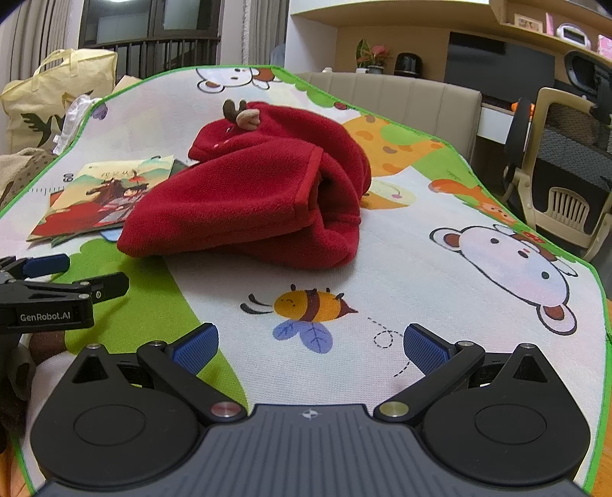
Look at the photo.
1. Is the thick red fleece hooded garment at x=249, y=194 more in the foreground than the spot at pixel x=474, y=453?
no
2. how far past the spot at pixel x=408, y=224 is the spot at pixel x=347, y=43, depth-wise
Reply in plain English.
The difference in camera distance, the spot at pixel x=347, y=43 minus the spot at pixel x=408, y=224, is 60.1 in.
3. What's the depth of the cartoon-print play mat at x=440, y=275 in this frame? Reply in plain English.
The camera is separated from the cartoon-print play mat at x=440, y=275 by 10.1 in.
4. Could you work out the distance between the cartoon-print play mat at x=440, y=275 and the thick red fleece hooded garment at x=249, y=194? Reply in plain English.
A straight line from the cartoon-print play mat at x=440, y=275 to the thick red fleece hooded garment at x=249, y=194 would be 7.5 in long.
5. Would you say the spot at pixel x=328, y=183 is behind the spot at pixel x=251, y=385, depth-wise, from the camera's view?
yes
